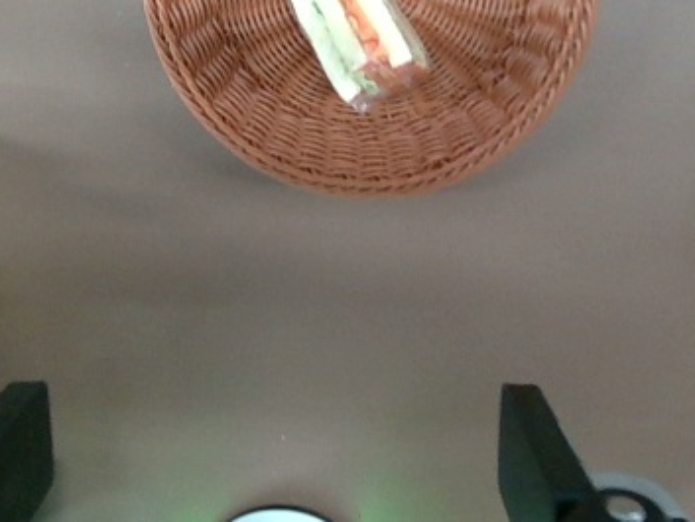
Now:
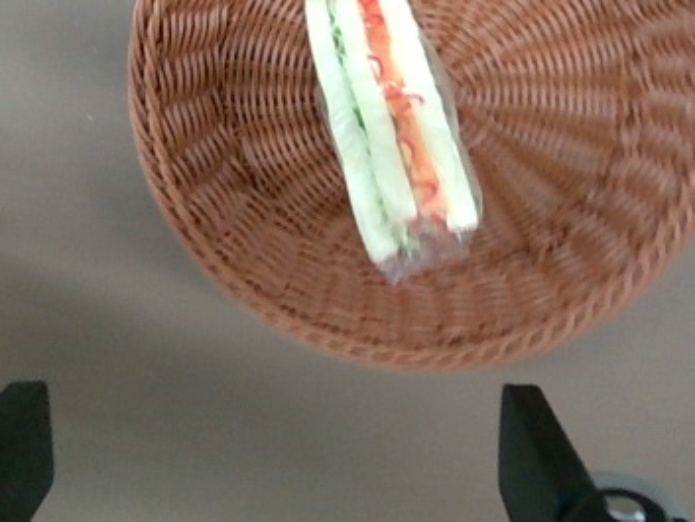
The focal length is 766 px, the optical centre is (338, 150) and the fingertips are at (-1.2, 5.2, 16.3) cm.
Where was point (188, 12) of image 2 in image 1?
out of view
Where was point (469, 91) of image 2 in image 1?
out of view
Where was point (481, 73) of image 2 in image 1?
out of view
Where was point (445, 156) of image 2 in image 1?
[381, 18]
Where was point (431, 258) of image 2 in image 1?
[387, 92]
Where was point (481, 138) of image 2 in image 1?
[421, 9]
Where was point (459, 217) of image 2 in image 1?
[398, 57]
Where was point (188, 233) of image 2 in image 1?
[219, 128]
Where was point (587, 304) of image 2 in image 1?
[526, 112]
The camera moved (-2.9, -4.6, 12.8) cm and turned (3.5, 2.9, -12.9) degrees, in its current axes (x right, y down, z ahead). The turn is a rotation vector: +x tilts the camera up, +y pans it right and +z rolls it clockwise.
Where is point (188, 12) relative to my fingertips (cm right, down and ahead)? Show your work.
Match in image 1: out of view, so can't triangulate
Estimated depth: about 38.0 cm
Right of the camera = (x - centre x) * depth / focal length = (188 - 338) * 38.0 / 766 = -7.4 cm
Down from the camera = (y - centre y) * depth / focal length = (12 - 150) * 38.0 / 766 = -6.8 cm
From the fingertips = (right, down, depth) - fingertips = (-7.4, -6.8, 38.0) - (-1.2, 5.2, 16.3) = (-6.2, -12.0, 21.7) cm
Would the fingertips close on that exact spot? no
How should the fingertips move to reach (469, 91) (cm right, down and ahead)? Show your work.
Match in image 1: out of view, so can't triangulate
Estimated depth: about 40.1 cm
Right of the camera = (x - centre x) * depth / focal length = (469 - 338) * 40.1 / 766 = 6.9 cm
Down from the camera = (y - centre y) * depth / focal length = (91 - 150) * 40.1 / 766 = -3.1 cm
From the fingertips = (right, down, depth) - fingertips = (6.9, -3.1, 40.1) - (-1.2, 5.2, 16.3) = (8.1, -8.3, 23.8) cm
Would the fingertips close on that exact spot? no
